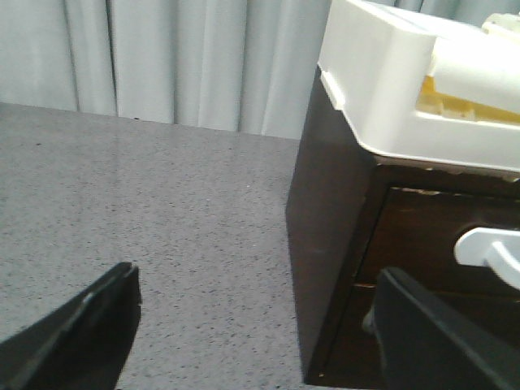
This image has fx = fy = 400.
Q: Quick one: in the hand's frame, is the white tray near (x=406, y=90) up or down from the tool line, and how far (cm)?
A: 3.8 cm up
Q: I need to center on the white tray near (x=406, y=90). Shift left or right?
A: right
